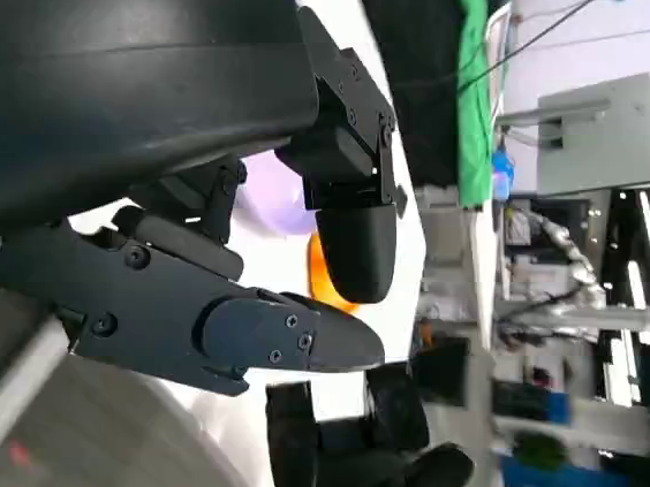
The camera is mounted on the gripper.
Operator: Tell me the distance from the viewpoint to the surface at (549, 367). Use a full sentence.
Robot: The image puts the surface at (549, 367) at a depth of 4.21 m.
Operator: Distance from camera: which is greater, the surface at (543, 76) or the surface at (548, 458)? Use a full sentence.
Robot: Of the surface at (543, 76) and the surface at (548, 458), the one sitting further away is the surface at (548, 458).
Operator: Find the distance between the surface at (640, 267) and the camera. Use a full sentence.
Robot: Measured from the camera, the surface at (640, 267) is 3.91 m away.
